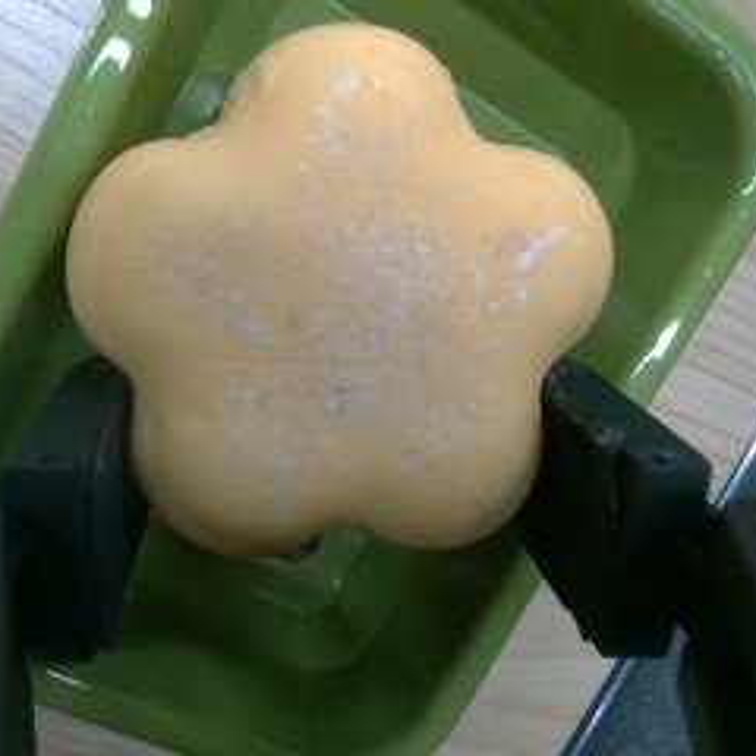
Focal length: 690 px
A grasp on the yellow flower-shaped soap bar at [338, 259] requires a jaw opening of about 5.9 cm.
